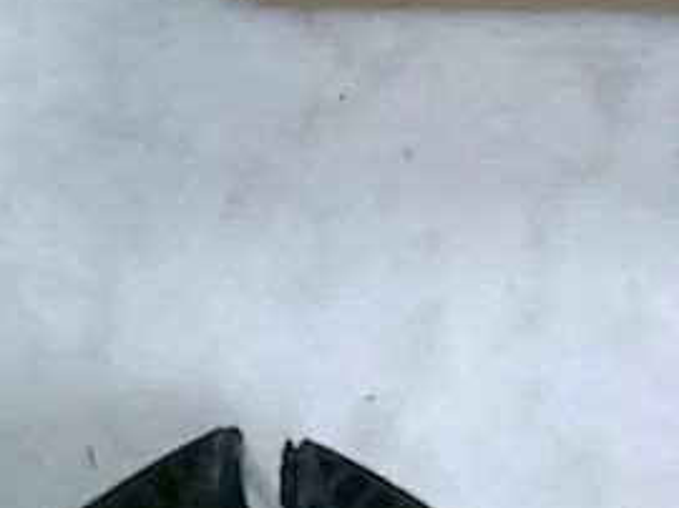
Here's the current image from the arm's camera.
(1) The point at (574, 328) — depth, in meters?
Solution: 0.157m
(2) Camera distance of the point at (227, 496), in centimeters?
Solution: 12.4cm
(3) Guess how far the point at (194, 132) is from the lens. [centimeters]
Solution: 15.9cm
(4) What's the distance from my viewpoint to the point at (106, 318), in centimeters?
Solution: 15.5cm
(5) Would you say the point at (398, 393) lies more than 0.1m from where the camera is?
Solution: Yes
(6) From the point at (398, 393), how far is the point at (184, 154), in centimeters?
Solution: 4.5cm
